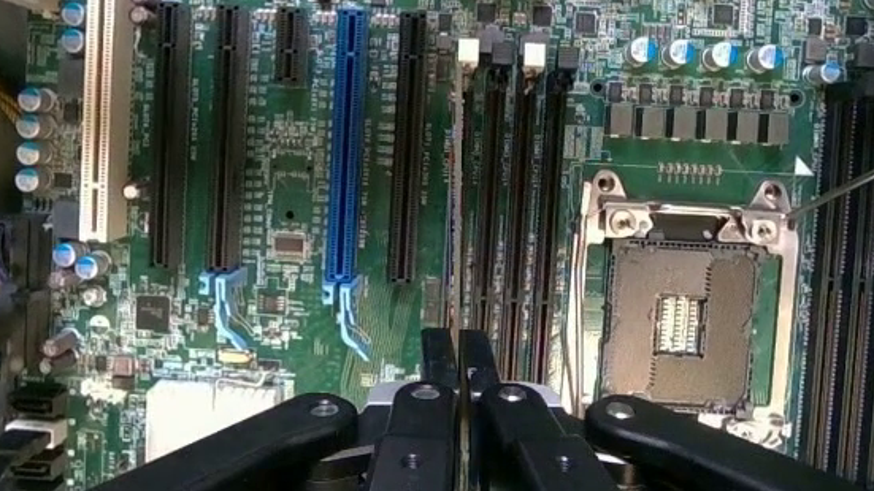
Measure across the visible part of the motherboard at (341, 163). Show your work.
Physical size ≈ 27.3 cm
Endpoints: (18, 181), (819, 138)
Size in the image = √((819 - 18)² + (181 - 138)²) = 802 px
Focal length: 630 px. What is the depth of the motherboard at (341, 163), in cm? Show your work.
Distance from the camera = focal length × physical size / size in the image = 630 × 27.3 / 802 = 21.4 cm
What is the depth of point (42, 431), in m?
0.214
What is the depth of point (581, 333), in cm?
20.1
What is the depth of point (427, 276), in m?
0.216
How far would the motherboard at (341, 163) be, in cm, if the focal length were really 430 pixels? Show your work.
Distance from the camera = focal length × physical size / size in the image = 430 × 27.3 / 802 = 14.6 cm
